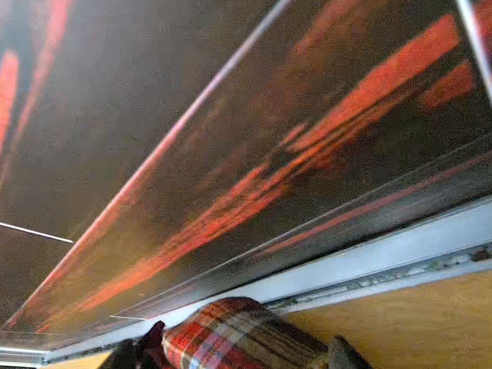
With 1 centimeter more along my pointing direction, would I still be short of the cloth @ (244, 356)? Yes.
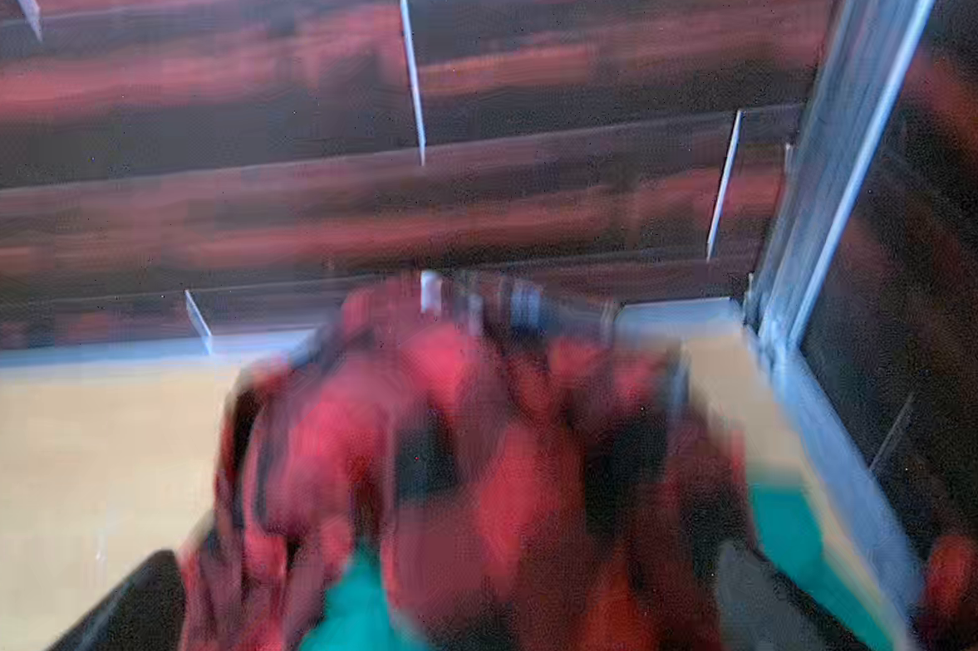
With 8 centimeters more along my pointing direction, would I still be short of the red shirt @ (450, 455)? Yes.
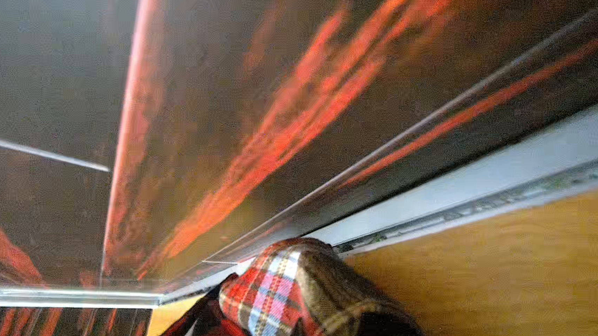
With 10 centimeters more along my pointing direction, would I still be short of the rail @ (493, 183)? No.
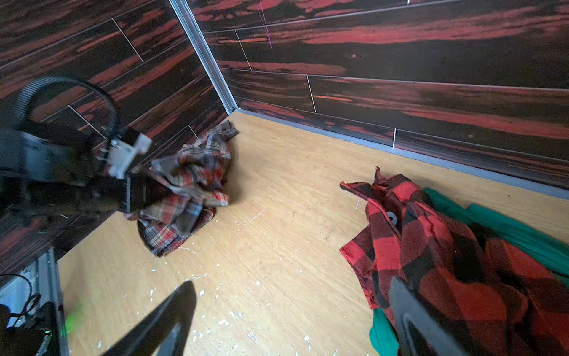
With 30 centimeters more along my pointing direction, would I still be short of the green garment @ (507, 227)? No.
